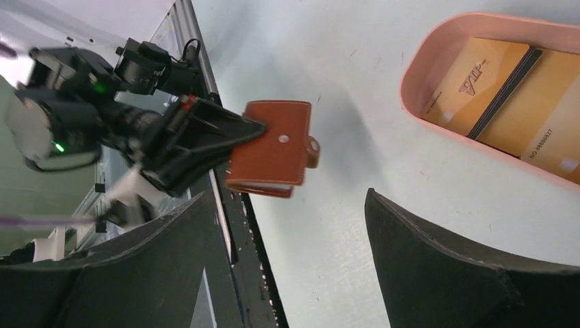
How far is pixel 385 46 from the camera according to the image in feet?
1.121

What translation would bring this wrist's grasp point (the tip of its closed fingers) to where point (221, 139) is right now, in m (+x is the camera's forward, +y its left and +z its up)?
(0.162, 0.073, 0.043)

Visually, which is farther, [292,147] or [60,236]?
[60,236]

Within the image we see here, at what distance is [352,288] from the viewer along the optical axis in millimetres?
315

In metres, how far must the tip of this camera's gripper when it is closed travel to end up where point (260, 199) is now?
0.287

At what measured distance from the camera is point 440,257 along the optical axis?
74 millimetres

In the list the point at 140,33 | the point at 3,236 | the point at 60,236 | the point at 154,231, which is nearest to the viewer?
the point at 154,231

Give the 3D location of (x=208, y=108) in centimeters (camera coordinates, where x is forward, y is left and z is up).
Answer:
(32.1, 9.1, 6.1)

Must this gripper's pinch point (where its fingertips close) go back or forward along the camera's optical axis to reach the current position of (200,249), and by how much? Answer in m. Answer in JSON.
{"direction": "back", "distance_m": 0.026}

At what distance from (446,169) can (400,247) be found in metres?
0.208

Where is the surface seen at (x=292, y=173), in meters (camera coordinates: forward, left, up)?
(0.288, 0.000, -0.009)

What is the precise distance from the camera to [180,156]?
0.296 metres

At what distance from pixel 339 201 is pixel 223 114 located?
0.541ft

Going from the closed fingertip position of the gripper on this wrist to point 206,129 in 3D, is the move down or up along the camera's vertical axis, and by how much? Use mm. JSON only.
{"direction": "up", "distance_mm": 54}

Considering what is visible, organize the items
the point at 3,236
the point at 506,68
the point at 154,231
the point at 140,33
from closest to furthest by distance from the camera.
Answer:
the point at 154,231 < the point at 506,68 < the point at 140,33 < the point at 3,236

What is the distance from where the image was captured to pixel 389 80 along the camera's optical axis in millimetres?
331

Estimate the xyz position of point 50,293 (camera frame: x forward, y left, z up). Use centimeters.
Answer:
(4.8, 4.0, -2.1)

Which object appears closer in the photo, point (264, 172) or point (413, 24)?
point (264, 172)

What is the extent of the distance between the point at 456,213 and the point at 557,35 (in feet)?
0.514

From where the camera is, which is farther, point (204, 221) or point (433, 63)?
point (433, 63)

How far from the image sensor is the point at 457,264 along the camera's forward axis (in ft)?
0.219

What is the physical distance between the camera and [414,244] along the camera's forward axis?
0.090 metres

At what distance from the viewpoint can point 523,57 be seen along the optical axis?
0.237 metres

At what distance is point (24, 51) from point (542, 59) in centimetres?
50.0

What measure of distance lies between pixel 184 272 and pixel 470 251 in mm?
91

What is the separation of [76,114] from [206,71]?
1.090 ft

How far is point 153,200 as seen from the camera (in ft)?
0.992
